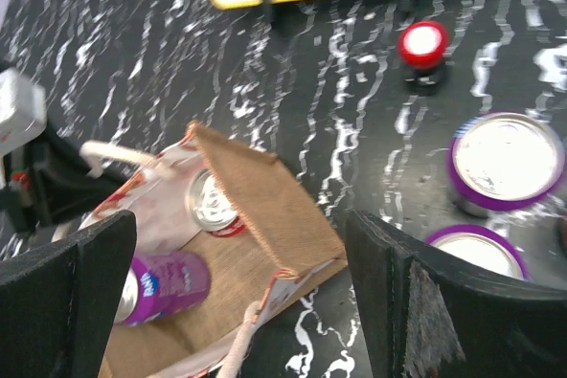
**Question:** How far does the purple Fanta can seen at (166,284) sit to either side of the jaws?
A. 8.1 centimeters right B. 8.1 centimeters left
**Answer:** B

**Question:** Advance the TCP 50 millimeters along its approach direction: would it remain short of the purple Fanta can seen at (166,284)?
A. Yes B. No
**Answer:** A

